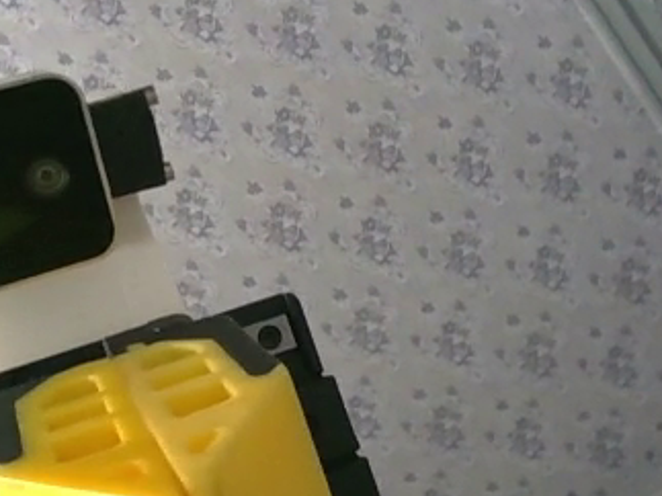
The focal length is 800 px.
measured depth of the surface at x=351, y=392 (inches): 31
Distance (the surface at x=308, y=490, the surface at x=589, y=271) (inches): 29
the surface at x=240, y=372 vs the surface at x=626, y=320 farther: surface at x=626, y=320
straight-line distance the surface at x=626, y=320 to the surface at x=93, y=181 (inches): 29
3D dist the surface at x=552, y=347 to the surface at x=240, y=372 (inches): 29
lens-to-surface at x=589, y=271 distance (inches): 32
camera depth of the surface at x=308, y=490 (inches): 5
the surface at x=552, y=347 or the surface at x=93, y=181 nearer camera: surface at x=93, y=181
